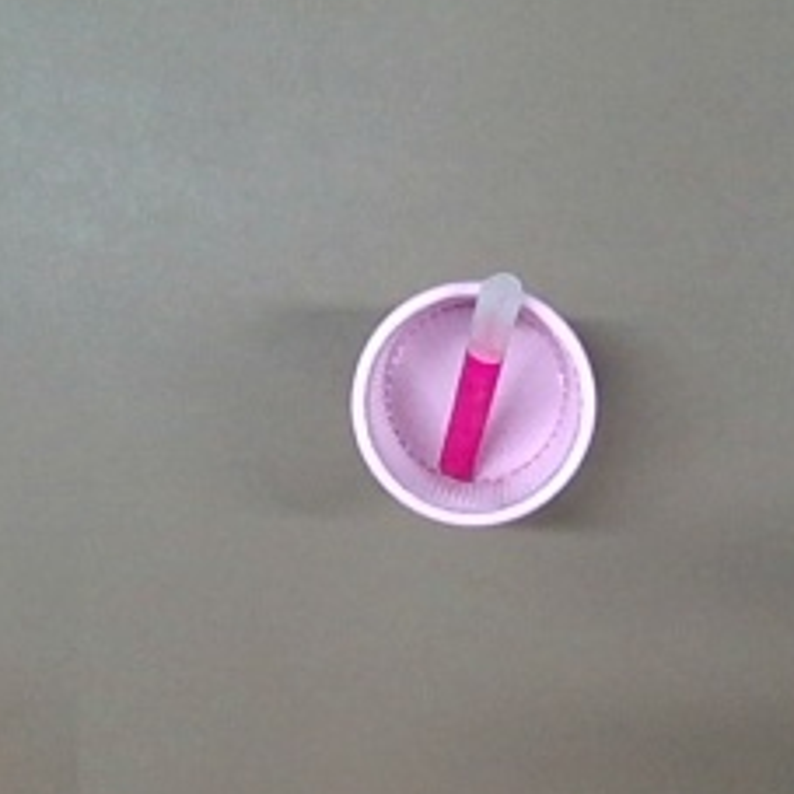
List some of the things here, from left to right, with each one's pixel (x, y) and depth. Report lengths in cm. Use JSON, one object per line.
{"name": "pink marker", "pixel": [498, 299], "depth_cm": 48.6}
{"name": "pink cup", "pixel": [536, 438], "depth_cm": 58.5}

